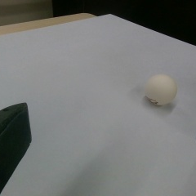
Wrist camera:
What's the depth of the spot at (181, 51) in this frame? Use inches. 15
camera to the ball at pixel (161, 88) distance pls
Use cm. 21
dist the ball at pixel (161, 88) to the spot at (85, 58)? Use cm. 15
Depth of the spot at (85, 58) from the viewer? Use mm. 312
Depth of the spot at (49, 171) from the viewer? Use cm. 15
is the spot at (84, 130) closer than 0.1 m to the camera no
